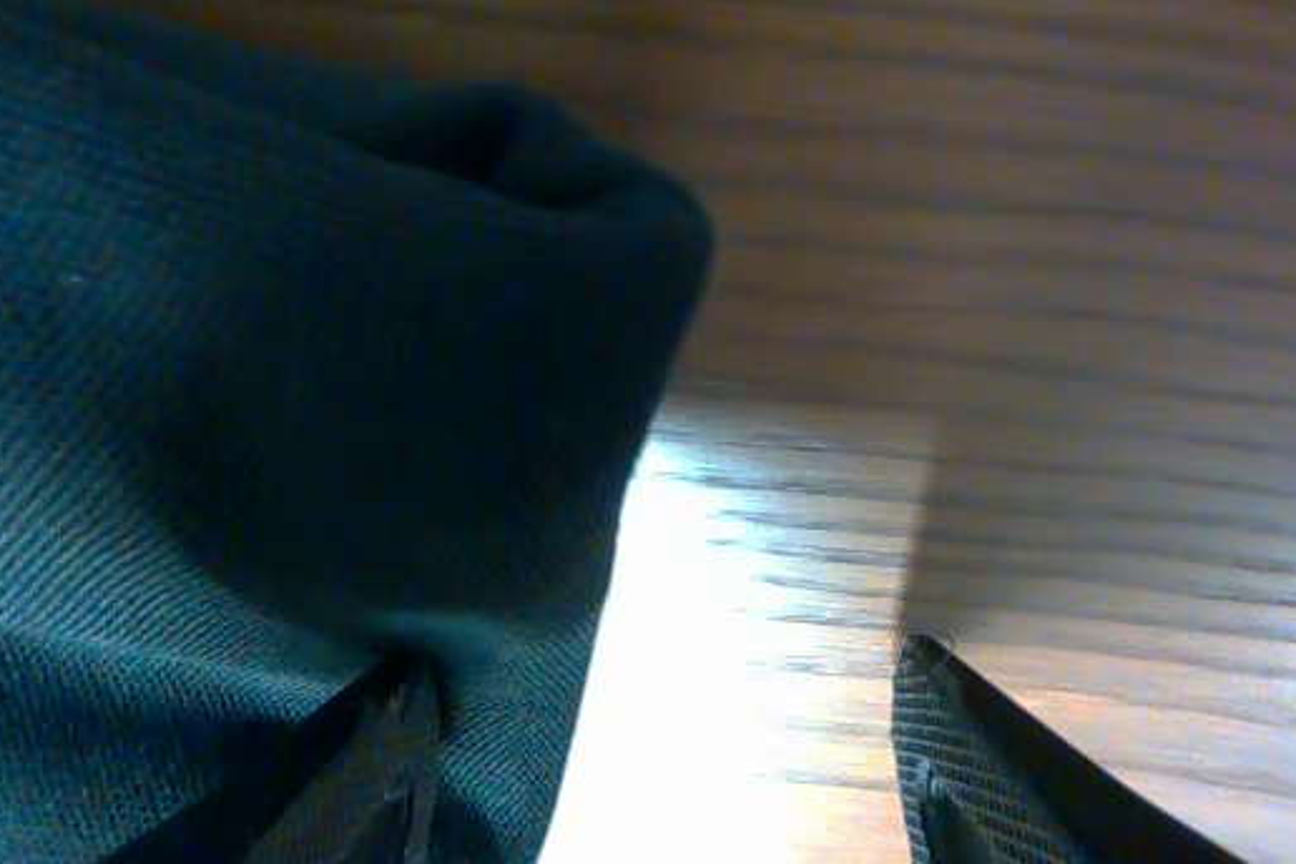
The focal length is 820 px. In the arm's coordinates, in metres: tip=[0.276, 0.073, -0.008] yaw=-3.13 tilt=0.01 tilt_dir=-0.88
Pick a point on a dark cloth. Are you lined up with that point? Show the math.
Dark cloth: pixel (277, 295)
Spot straight below the gripper: (657, 659)
Gap right in the image ≈ -0.031 m
Gap up in the image ≈ 0.051 m
Image right, in the arm's axes = (cos(yaw), sin(yaw)) = (cos(-3.13), sin(-3.13)) = (-1.000, -0.012)
Image up, in the arm's axes = (-sin(yaw), cos(yaw)) = (0.012, -1.000)
Move = gap right × image right + gap up × image up = -0.031 × (-1.000, -0.012) + 0.051 × (0.012, -1.000) = (0.032, -0.051) m
Target = tip + move = (0.276, 0.073) + (0.032, -0.051) = (0.308, 0.022) m
Distance to move = √(0.032² + (-0.051)²) = 0.060 m
Lined up (within 0.02 m)? 0.060 ≥ 0.02, so no
